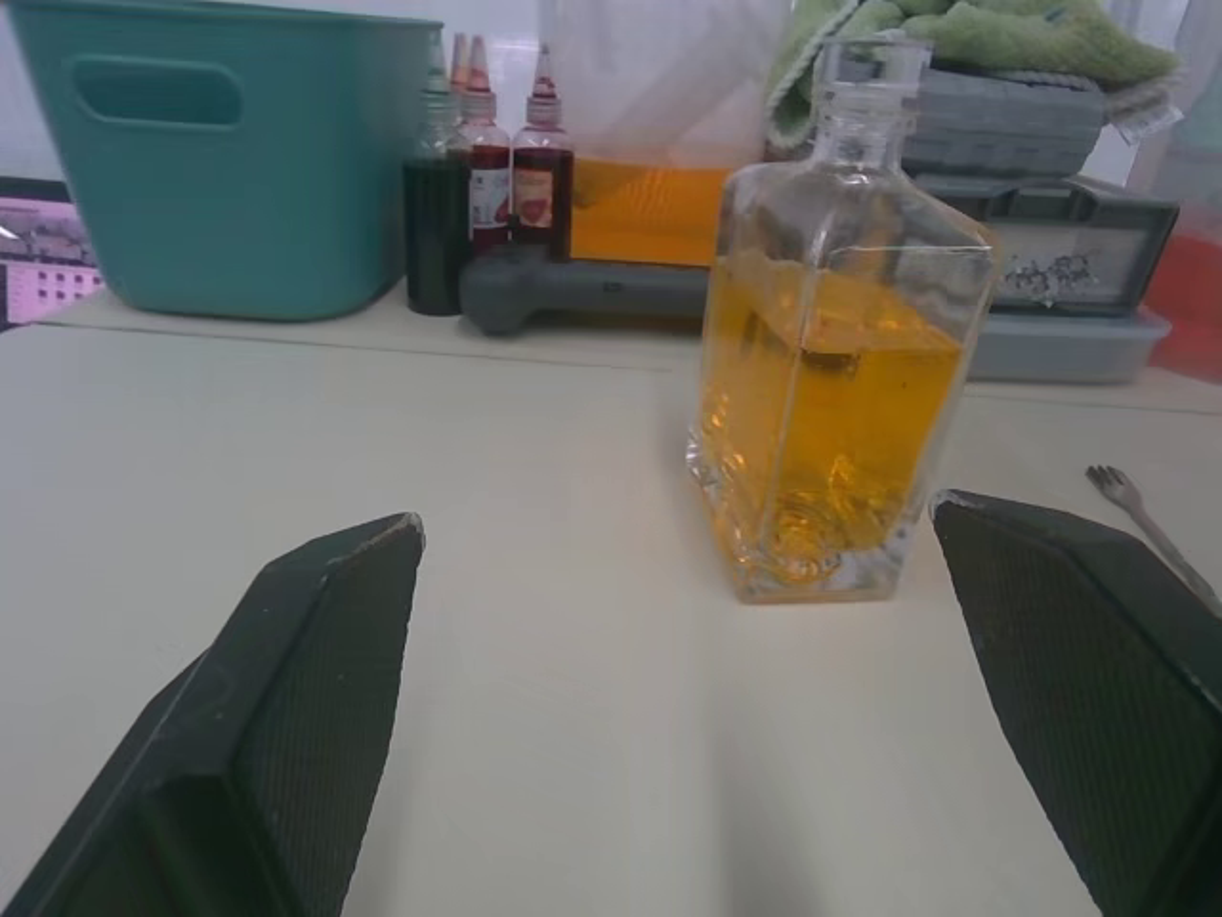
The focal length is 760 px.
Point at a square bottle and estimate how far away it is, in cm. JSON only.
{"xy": [842, 325], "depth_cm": 19.6}
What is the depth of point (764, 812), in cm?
16.9
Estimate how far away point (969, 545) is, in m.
0.092
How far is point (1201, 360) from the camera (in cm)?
42.9
